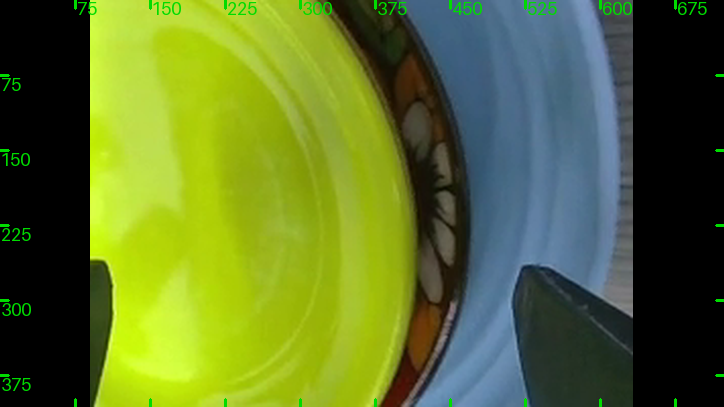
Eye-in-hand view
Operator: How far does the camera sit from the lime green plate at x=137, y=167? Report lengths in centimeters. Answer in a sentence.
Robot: The camera is separated from the lime green plate at x=137, y=167 by 18.1 cm.
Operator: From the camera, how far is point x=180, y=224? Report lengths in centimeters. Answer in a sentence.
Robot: The depth of point x=180, y=224 is 18.1 cm.
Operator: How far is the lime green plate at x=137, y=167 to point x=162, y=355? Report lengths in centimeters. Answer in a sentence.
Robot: The 3D distance between the lime green plate at x=137, y=167 and point x=162, y=355 comes to 4.7 cm.
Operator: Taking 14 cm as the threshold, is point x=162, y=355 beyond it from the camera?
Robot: Yes
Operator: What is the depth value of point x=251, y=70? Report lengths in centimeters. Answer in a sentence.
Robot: The estimated depth of point x=251, y=70 from the camera is 16.1 cm.
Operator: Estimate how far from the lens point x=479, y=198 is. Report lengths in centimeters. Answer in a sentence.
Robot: The distance between the lens and point x=479, y=198 is 17.4 cm.
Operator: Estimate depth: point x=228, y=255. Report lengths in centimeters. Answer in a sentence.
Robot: The camera is separated from point x=228, y=255 by 17.9 cm.
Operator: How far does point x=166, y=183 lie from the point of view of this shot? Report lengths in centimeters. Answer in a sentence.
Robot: The z-distance from the camera to point x=166, y=183 is 17.9 cm.
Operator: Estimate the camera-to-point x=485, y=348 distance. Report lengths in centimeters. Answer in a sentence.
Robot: Relative to the camera, point x=485, y=348 sits at a depth of 17.8 cm.
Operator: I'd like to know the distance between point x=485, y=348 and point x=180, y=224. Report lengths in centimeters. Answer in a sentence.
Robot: Measured in 3D, the distance from point x=485, y=348 to point x=180, y=224 is 7.4 cm.
